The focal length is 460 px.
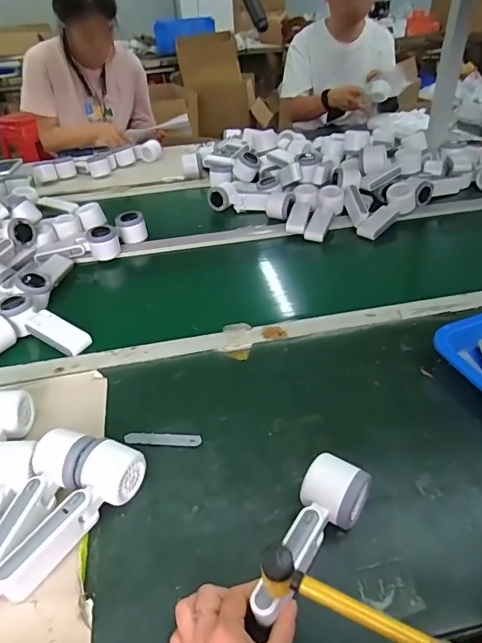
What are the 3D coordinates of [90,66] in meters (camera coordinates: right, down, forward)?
(-0.493, -0.834, 1.502)

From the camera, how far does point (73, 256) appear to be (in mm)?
921

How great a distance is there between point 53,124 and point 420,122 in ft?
4.082

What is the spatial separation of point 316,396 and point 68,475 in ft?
1.015

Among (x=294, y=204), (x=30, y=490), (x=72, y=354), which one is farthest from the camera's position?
(x=294, y=204)

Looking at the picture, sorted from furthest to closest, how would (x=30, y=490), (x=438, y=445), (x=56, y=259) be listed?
(x=56, y=259)
(x=438, y=445)
(x=30, y=490)

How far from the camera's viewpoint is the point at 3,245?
0.877 metres

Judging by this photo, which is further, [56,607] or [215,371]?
[215,371]

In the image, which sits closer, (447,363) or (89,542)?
(89,542)

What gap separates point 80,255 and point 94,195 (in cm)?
39.9

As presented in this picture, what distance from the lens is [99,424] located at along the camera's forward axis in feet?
1.928

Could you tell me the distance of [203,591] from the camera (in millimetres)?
393

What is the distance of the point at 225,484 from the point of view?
20.28 inches

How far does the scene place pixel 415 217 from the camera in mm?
1030

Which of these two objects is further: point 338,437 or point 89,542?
point 338,437

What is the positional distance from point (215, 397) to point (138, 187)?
848 mm

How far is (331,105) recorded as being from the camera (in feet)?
5.564

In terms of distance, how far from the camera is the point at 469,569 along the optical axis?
1.406ft

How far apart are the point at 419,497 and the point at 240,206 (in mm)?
787

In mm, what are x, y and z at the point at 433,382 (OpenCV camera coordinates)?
(260, 83, 619)

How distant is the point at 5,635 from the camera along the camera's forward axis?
40.5cm

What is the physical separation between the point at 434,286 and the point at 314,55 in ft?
3.268

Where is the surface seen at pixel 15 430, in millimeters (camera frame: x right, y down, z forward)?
(-273, 132, 555)
